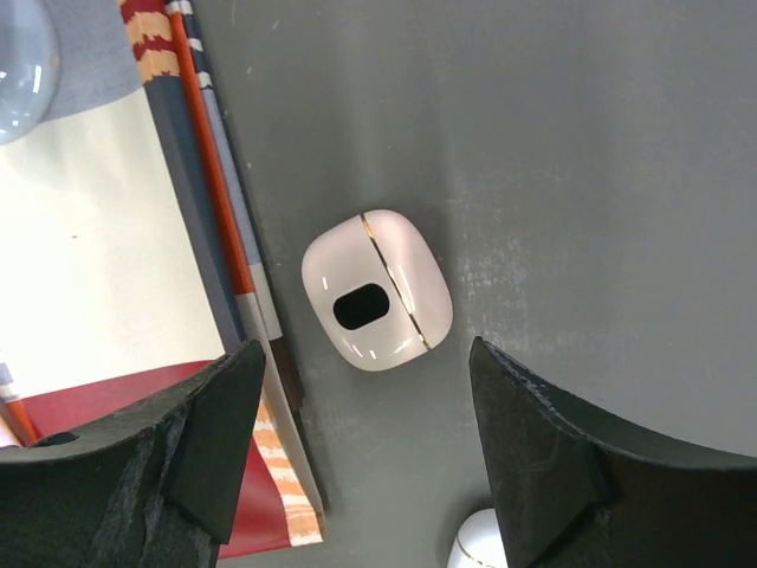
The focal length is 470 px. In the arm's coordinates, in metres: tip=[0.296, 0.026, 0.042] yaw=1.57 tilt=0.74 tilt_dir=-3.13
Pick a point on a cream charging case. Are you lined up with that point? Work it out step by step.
Cream charging case: pixel (376, 290)
Where the gripper would land if lowered straight down: (367, 344)
Error right in the picture ≈ 0.003 m
Error up in the picture ≈ 0.018 m
Picture right, in the arm's axes = (cos(yaw), sin(yaw)) = (cos(1.57), sin(1.57)) = (0.001, 1.000)
Picture up, in the arm's axes = (-sin(yaw), cos(yaw)) = (-1.000, 0.001)
Move = error right × picture right + error up × picture up = 0.003 × (0.001, 1.000) + 0.018 × (-1.000, 0.001) = (-0.018, 0.003) m
New position = tip + move = (0.296, 0.026) + (-0.018, 0.003) = (0.278, 0.029) m
Distance to move = √((-0.018)² + 0.003²) = 0.018 m
Lined up (within 0.02 m)? 0.018 < 0.02, so yes
